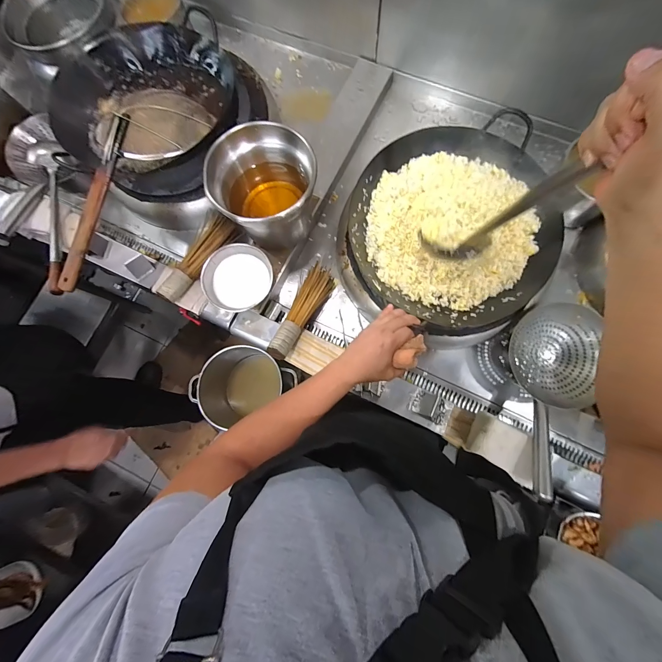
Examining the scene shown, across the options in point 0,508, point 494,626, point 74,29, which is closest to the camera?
point 494,626

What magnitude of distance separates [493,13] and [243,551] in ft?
3.910

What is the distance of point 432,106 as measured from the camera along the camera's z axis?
0.891 metres

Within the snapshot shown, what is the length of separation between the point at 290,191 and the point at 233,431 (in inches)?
24.62

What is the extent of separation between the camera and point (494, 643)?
5.73 inches

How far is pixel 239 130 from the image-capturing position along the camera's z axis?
59.8 cm

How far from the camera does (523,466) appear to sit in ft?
1.948

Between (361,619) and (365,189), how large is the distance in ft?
2.231

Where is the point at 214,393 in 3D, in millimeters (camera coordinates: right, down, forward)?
(-403, 217, 1026)

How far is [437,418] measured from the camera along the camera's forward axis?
2.234 feet

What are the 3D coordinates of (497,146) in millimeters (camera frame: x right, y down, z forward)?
(368, -405, 629)

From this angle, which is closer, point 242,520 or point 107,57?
point 242,520

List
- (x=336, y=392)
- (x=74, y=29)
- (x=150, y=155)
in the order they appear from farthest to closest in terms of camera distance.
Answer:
(x=74, y=29)
(x=150, y=155)
(x=336, y=392)

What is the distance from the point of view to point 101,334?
59.91 inches

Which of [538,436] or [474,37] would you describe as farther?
[474,37]

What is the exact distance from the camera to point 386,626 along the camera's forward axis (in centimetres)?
15.6

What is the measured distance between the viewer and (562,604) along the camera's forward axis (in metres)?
0.162

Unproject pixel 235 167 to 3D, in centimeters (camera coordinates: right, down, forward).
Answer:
(-21.4, -36.9, 65.7)

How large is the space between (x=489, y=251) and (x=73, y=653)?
0.787 meters

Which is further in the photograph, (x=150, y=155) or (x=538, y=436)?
(x=150, y=155)

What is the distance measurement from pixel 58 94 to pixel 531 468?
135.8 cm

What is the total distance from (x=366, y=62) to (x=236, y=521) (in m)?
1.171

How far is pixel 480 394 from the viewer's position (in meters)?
0.743
